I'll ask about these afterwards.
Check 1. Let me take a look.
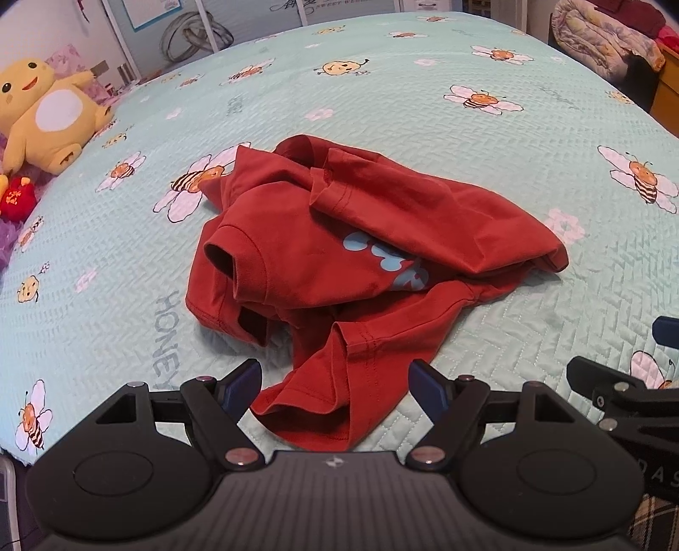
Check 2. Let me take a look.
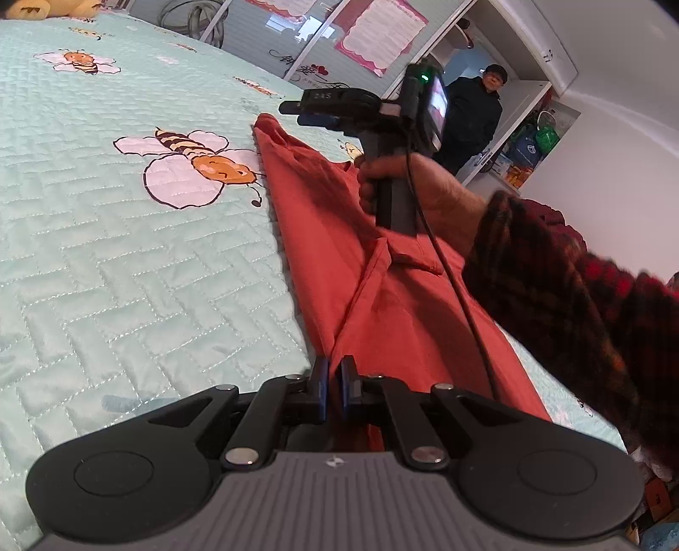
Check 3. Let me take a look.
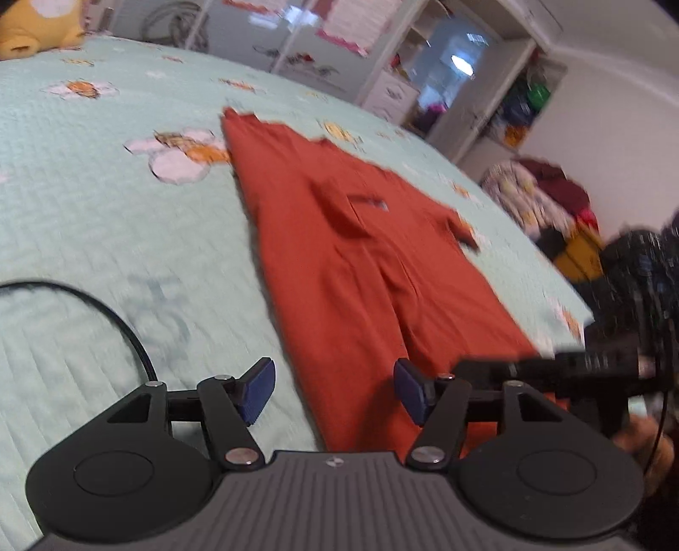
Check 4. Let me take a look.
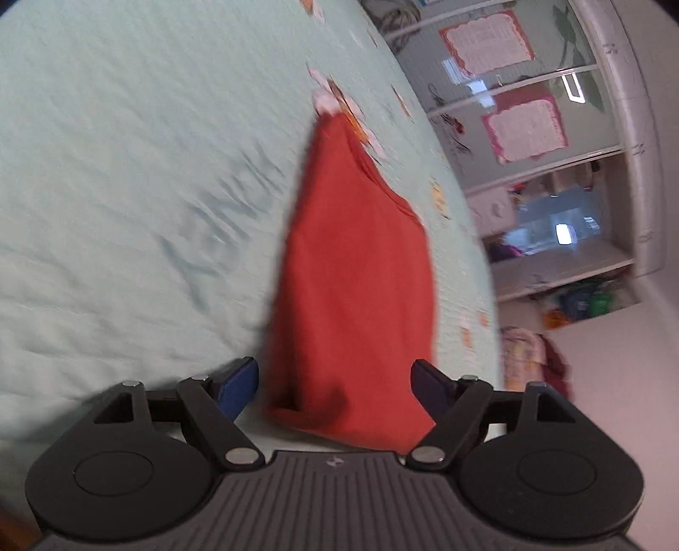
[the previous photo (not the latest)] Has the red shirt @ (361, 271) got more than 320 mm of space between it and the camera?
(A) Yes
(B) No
B
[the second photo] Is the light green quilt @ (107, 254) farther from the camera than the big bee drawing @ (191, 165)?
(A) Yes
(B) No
B
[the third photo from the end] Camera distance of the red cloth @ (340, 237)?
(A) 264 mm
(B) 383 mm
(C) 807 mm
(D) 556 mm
A
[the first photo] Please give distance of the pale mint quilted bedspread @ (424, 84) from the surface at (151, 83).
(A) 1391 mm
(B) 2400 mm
A
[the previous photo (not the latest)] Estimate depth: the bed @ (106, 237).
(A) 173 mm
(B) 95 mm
A
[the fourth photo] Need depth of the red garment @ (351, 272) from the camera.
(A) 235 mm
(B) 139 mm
A
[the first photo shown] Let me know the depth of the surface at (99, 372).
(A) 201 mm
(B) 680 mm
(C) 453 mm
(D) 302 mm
D
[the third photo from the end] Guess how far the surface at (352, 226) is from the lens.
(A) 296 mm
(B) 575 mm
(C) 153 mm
A
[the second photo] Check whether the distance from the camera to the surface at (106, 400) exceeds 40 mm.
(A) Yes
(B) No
A
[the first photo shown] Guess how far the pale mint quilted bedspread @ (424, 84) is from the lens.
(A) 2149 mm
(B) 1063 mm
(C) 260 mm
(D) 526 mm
D
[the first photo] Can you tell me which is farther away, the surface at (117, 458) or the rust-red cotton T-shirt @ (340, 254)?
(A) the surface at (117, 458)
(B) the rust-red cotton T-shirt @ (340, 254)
B
